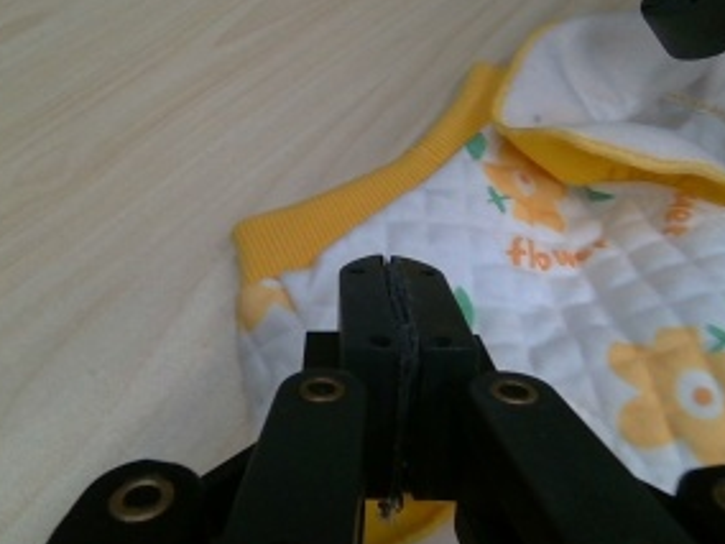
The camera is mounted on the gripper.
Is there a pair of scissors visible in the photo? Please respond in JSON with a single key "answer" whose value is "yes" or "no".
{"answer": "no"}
I'd like the distance from the camera to point (3, 297).
The camera is separated from point (3, 297) by 15 cm.
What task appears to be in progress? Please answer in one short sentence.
A robotic gripper appears to be handling or folding a piece of clothing.
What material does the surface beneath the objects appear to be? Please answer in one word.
Wood
